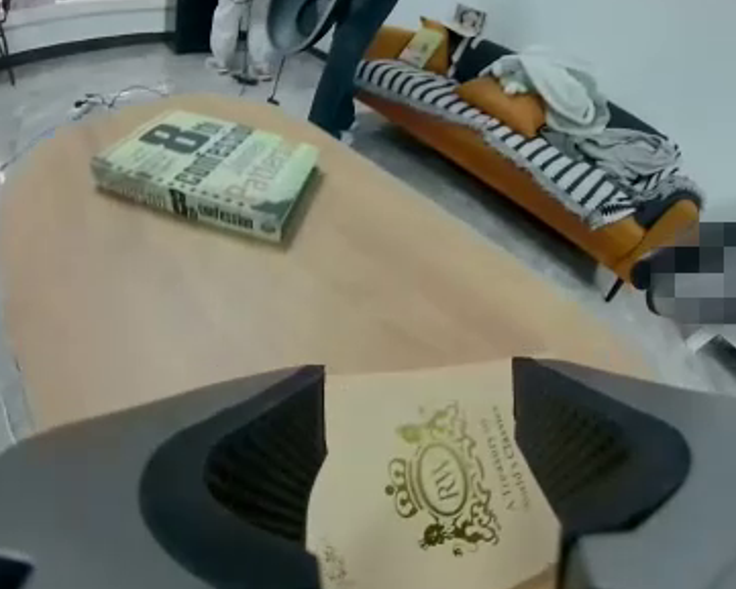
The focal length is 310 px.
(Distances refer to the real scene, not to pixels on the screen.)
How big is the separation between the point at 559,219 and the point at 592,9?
1.12 m

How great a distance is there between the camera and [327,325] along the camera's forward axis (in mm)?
283

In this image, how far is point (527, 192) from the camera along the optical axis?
100.1 centimetres

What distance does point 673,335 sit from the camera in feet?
3.24

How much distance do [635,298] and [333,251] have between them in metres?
1.41

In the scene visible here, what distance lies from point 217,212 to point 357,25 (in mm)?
990

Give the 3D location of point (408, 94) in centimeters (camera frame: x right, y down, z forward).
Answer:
(15.2, -83.8, 110.5)

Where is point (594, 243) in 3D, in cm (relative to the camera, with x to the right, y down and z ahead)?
(78.3, -14.1, 88.8)

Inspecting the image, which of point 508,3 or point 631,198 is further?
point 508,3

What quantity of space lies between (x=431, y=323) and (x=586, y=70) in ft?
4.45

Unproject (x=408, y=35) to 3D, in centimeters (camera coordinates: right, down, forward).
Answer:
(17.5, -137.7, 125.9)

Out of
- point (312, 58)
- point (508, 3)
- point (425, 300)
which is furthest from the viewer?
point (312, 58)

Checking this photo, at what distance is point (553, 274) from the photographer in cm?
108.4

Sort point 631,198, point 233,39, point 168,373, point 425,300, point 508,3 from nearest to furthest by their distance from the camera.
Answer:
point 168,373 < point 425,300 < point 631,198 < point 508,3 < point 233,39

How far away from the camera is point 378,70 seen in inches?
45.72

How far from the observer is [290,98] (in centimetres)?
153.1

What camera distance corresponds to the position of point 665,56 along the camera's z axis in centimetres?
69.4

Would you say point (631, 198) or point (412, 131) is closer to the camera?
point (631, 198)

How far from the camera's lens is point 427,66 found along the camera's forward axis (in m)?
1.28

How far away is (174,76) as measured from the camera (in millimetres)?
1407

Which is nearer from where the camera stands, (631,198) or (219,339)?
(219,339)

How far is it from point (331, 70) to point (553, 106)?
0.91 m

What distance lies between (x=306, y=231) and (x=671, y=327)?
158.1cm
